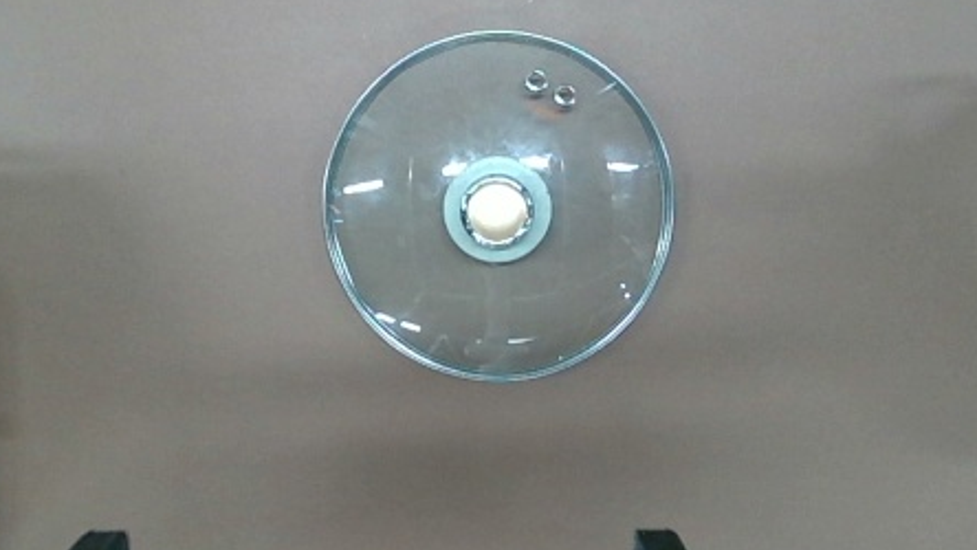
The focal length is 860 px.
Range to the lid at (498, 183)? Give it in inches. Return JSON. -> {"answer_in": 21.5}
What's the actual width across the lid at (498, 183)? Give it in inches. Return JSON. -> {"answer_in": 9.4}
